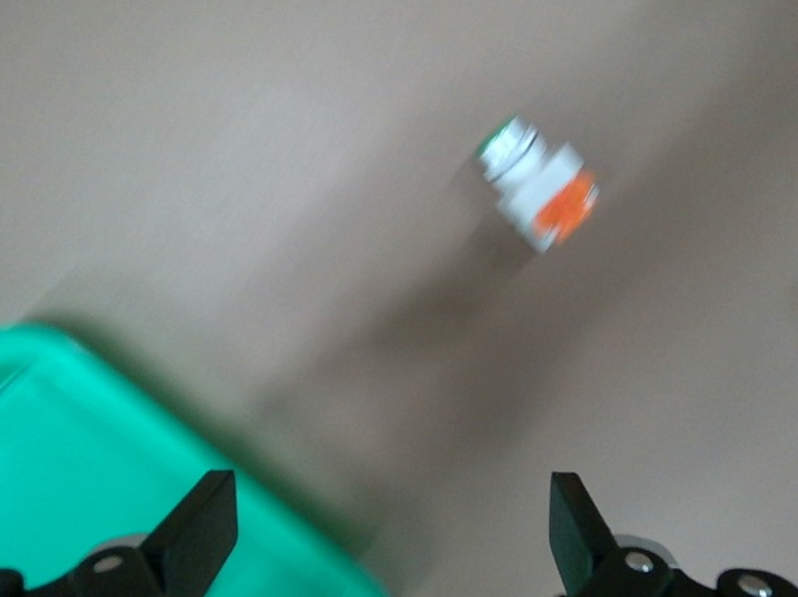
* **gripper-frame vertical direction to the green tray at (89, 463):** down
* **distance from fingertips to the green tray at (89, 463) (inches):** 8.2
